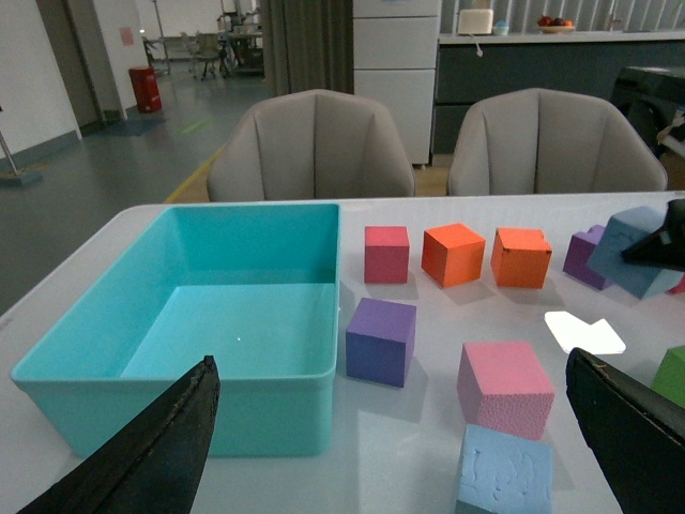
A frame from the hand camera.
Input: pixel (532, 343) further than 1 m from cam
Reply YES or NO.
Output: NO.
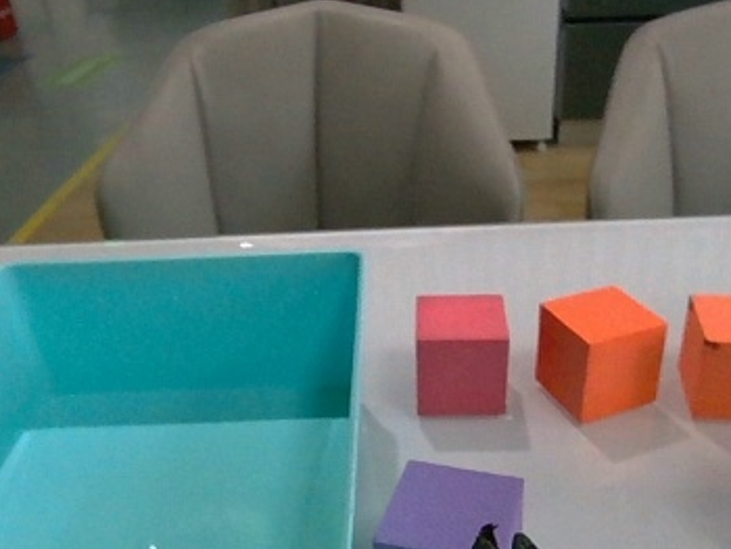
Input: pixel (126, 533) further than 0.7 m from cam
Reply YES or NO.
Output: NO.
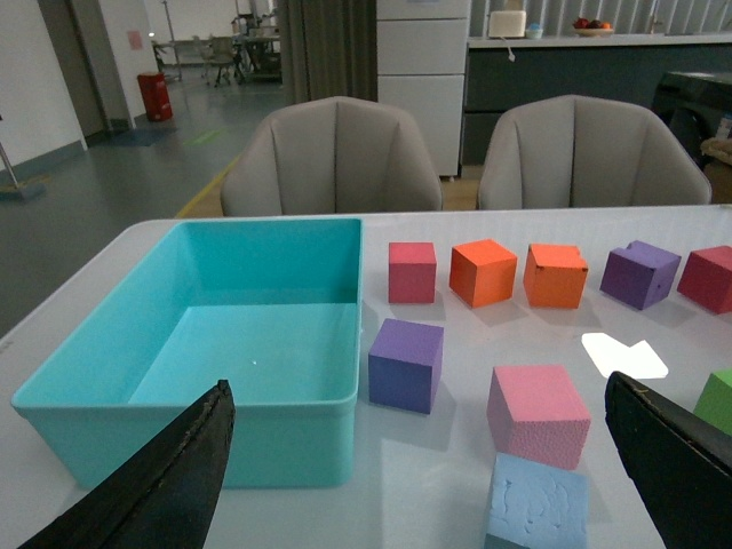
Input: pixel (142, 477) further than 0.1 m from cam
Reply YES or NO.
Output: NO.
